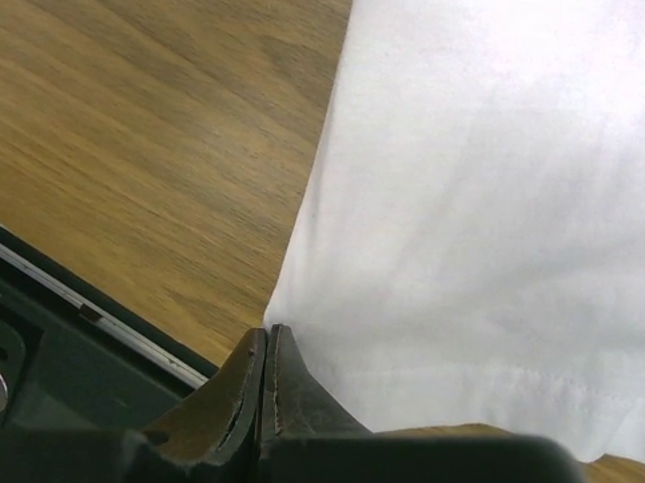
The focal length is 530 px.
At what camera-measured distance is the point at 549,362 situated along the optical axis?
0.171 meters

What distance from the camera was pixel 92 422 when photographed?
21.9cm

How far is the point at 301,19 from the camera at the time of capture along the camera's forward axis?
0.529ft

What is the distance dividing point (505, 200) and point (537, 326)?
0.136ft

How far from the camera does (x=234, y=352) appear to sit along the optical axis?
12.0cm

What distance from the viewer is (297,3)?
16.0 centimetres

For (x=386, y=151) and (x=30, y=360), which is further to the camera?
(x=30, y=360)

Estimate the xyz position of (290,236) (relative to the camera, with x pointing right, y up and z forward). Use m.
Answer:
(-0.011, 0.001, 0.180)

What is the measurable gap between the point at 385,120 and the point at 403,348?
7.5cm

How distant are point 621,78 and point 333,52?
7.9cm

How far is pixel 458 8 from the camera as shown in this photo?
15.1 cm

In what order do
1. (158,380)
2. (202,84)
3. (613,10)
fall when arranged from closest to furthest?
(613,10), (202,84), (158,380)

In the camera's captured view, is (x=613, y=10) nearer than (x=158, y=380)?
Yes

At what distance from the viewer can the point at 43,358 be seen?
0.216 meters

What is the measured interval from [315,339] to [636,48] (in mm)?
124

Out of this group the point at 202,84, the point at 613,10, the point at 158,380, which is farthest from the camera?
the point at 158,380

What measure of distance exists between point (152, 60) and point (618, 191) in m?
0.147

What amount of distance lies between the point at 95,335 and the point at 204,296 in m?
0.055

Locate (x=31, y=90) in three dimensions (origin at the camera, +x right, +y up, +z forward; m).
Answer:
(-0.104, 0.054, 0.184)

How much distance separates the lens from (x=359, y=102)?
0.162 metres

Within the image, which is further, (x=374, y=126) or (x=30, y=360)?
(x=30, y=360)

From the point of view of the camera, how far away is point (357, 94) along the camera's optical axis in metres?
0.162

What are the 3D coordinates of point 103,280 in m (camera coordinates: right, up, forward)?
(-0.085, -0.015, 0.199)
